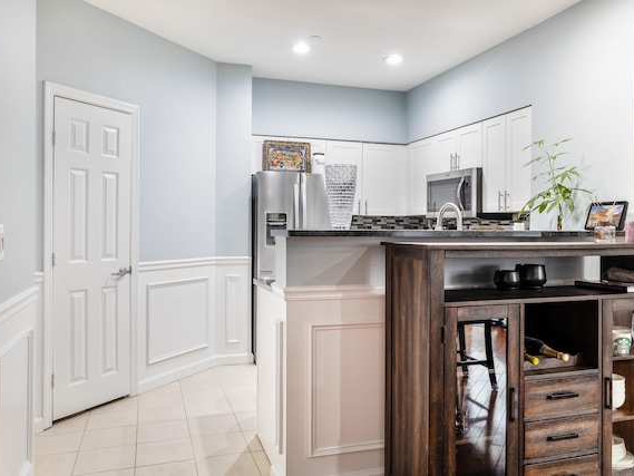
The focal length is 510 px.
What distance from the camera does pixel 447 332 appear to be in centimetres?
199

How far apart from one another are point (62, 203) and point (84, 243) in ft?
1.00

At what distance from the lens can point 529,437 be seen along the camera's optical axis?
82.9 inches

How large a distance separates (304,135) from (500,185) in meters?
2.10

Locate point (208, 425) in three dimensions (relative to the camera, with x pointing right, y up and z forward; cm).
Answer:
(-67, -117, 318)

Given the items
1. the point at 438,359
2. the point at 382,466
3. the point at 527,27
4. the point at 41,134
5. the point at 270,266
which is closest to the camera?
the point at 438,359

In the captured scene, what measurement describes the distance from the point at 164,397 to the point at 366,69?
3418 mm

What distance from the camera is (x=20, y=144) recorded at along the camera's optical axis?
207 centimetres

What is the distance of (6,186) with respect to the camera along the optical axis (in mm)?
1890

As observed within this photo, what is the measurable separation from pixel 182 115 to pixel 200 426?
2.48 metres

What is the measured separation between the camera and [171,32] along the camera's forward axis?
4.00 metres

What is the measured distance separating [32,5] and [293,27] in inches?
83.6

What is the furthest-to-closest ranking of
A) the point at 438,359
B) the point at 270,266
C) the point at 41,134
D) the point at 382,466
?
the point at 270,266 → the point at 41,134 → the point at 382,466 → the point at 438,359

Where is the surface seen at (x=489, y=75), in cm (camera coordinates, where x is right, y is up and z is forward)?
(146, 137, 427)

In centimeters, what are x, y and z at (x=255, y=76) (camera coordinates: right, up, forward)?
(-61, 162, 510)

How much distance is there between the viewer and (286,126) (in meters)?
5.24

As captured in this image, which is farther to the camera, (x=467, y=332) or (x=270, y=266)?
(x=270, y=266)

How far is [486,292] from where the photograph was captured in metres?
2.29

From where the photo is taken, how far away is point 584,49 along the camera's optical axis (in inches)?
130

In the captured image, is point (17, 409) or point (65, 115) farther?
point (65, 115)

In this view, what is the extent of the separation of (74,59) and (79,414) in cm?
233

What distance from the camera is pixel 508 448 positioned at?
6.83ft

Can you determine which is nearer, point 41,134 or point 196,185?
point 41,134
